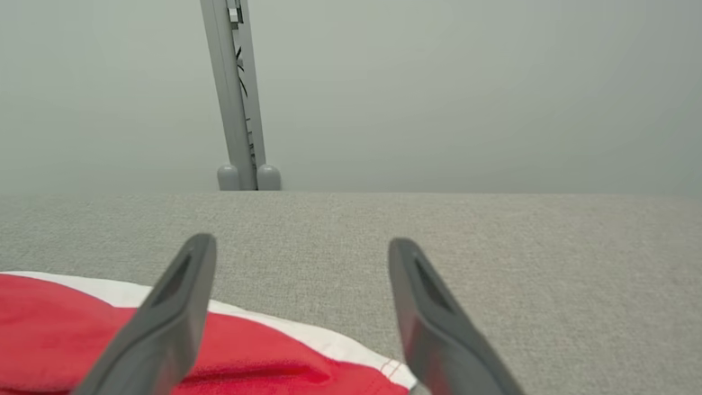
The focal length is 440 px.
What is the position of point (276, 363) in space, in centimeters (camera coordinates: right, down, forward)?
(-3.8, 8.3, 21.3)

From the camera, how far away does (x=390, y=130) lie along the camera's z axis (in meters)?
0.678

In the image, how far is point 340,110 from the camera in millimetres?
664

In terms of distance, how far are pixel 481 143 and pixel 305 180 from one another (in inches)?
10.94

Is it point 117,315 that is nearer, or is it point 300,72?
point 117,315

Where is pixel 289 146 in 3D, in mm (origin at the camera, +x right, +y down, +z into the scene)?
(-101, -83, 700)

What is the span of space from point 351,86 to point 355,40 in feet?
0.210

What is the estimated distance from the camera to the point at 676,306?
0.286m

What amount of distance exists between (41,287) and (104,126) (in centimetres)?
54.4

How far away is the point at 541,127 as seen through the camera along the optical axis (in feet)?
2.175

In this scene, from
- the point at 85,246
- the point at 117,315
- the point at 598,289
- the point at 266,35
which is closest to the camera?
the point at 117,315

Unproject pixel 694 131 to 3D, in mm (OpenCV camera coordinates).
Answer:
(479, -92, 656)

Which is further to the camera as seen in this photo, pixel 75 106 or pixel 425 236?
pixel 75 106

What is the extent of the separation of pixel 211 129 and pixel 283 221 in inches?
15.11

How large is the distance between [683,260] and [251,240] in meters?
0.317

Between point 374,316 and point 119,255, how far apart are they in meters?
0.205

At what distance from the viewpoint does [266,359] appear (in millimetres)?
212

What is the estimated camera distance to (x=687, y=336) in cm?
26.5

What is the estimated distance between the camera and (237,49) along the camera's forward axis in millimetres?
631

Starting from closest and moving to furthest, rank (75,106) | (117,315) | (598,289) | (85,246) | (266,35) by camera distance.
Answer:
1. (117,315)
2. (598,289)
3. (85,246)
4. (266,35)
5. (75,106)

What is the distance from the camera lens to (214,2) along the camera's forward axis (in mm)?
594

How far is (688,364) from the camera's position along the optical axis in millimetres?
247

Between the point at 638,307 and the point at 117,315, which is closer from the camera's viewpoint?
the point at 117,315
